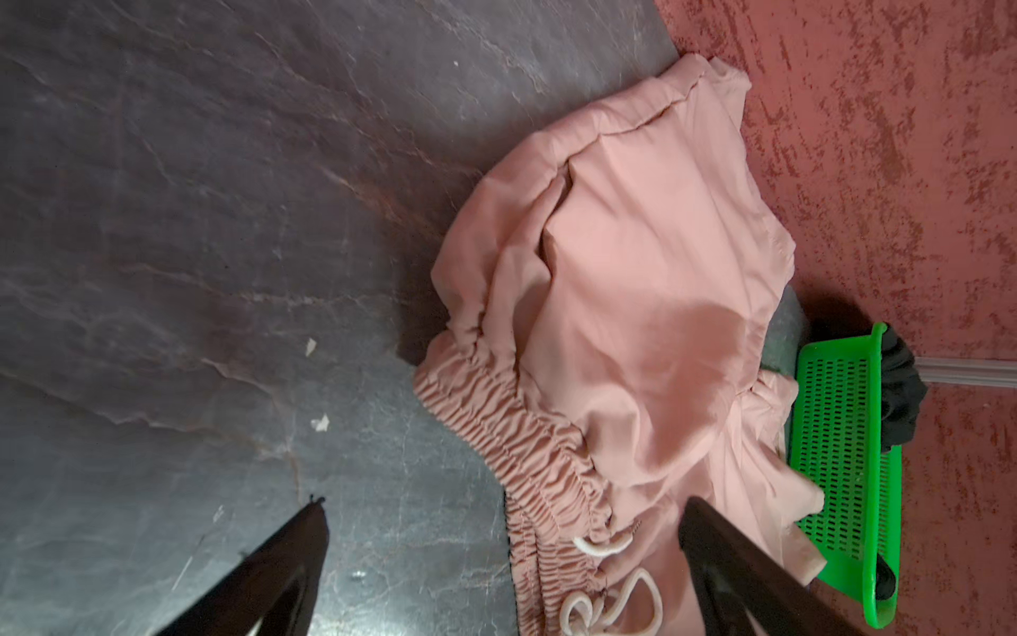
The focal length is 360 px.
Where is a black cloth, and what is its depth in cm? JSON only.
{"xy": [906, 389], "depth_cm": 60.1}
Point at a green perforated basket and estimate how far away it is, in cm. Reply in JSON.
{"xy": [838, 418], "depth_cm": 50.4}
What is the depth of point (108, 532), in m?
0.11
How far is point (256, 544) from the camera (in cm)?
12.9
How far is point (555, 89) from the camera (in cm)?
23.4
